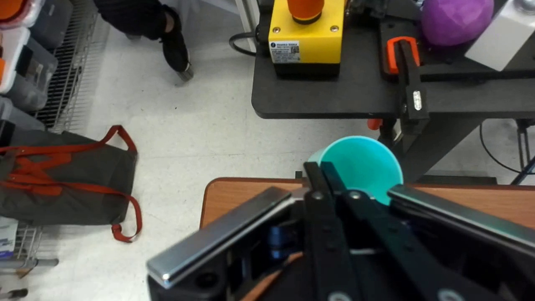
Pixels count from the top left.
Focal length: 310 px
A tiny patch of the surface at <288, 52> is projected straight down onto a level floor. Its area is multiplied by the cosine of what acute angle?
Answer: Around 84°.
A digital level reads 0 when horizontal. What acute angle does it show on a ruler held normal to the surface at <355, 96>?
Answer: Around 90°.
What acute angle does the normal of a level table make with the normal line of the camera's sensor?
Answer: Around 23°.
